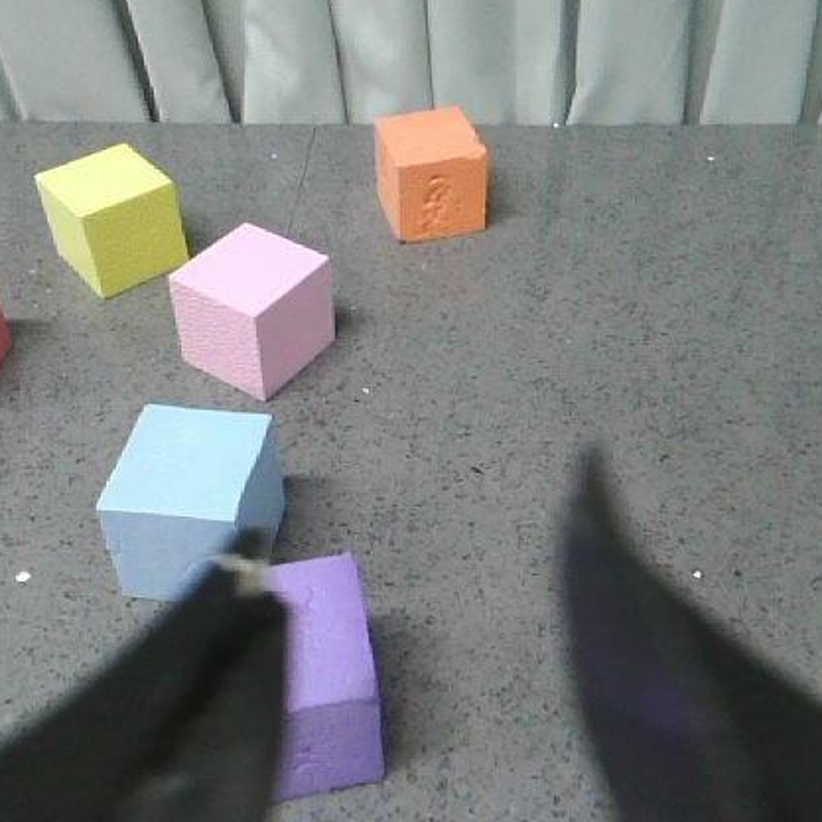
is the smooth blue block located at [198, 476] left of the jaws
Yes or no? yes
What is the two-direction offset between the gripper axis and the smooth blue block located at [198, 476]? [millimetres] It's 88 mm left and 128 mm down.
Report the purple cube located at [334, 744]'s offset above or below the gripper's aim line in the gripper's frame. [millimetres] You'd move 185 mm down.
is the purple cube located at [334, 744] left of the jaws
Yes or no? yes
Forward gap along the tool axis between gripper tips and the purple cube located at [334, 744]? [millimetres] Close to 169 mm.
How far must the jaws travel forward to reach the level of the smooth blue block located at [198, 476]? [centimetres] Looks like 25.6 cm.
